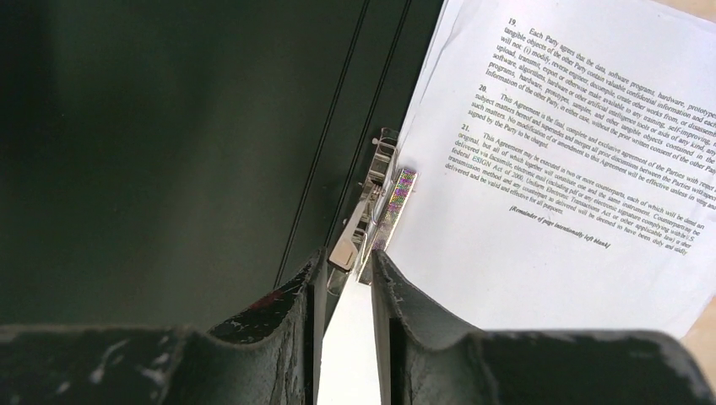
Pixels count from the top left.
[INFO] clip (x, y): (380, 198)
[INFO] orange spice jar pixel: no orange spice jar in this image
